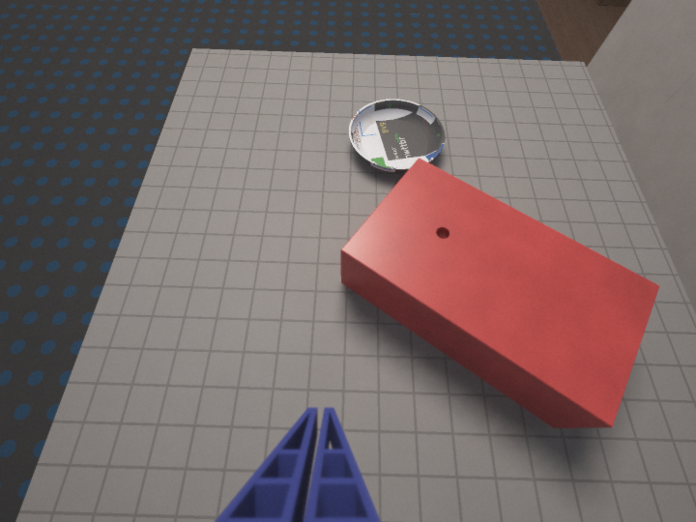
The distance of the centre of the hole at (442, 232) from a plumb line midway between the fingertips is 129 mm.
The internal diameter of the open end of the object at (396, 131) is 83 mm.
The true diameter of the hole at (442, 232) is 9 mm.
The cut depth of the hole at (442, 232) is 7 mm.
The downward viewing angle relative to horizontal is 64°.
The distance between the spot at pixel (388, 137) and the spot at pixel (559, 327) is 215 mm.
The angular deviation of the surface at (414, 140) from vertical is 90°.
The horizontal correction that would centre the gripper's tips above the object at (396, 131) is 242 mm.
